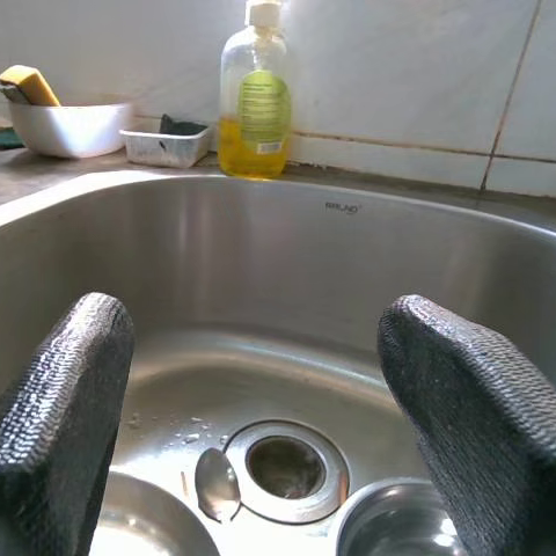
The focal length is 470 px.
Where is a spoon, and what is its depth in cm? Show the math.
Location: (217, 484)
Endpoints: (210, 448), (223, 521)
Apparent size = √((223 - 210)² + (521 - 448)²) = 74 px
Physical size ≈ 6.3 cm
Depth = focal length · physical size / apparent size = 470 · 6.3 / 74 = 40.0 cm
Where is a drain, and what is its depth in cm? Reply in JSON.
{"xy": [286, 468], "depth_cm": 40.5}
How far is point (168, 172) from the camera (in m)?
0.461
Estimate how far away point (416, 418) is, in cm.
8.7
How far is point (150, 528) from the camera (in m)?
0.291
